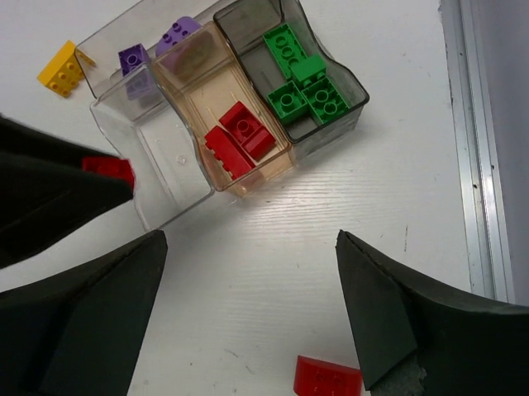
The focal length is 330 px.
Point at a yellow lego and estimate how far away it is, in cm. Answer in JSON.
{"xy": [61, 76], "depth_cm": 39.8}
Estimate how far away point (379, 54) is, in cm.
34.8
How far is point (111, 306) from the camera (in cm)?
9.6
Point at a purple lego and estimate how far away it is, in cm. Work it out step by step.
Pixel: (186, 25)
Edges: (156, 46), (194, 20)
Apparent size = sqrt((194 - 156)^2 + (46 - 20)^2) = 46 px
True size ≈ 5.1 cm
Distance from the camera = focal length * true size / apparent size = 330 * 5.1 / 46 = 36.6 cm
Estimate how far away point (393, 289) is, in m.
0.087
